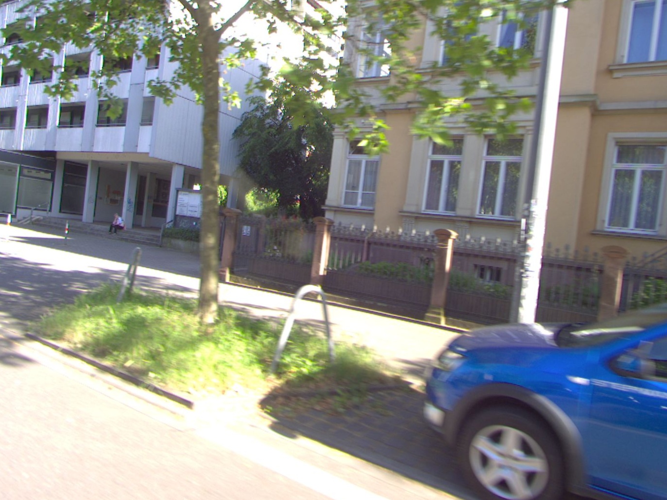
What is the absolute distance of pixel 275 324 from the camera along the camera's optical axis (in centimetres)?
767

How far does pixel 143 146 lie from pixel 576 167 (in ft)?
68.5

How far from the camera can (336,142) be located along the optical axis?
15179 mm

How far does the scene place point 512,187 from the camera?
494 inches

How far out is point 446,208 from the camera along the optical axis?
13.4 metres

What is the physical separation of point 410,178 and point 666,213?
6.16 metres

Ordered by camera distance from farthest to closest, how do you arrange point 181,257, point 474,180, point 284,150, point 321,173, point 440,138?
point 321,173, point 284,150, point 181,257, point 474,180, point 440,138

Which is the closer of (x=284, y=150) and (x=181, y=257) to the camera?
(x=181, y=257)

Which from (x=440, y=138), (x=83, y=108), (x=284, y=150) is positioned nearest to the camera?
(x=440, y=138)

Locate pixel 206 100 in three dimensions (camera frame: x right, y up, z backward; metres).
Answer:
(-1.52, 1.72, -5.85)

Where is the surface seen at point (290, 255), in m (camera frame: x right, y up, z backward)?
(-1.15, -0.15, -12.85)

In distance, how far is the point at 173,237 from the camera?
22.6 m

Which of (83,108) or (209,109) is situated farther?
(83,108)

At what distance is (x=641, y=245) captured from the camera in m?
10.9

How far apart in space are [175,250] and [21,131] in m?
17.6

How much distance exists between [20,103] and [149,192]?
952cm

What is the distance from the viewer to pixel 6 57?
243 inches

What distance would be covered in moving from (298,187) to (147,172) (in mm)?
12319

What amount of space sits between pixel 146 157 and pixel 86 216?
6.38m

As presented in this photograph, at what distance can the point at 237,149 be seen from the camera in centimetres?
2881

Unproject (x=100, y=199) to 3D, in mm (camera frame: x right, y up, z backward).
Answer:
(-16503, 3447, -34826)

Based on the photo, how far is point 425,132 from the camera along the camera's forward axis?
391cm

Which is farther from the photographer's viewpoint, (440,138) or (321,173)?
(321,173)
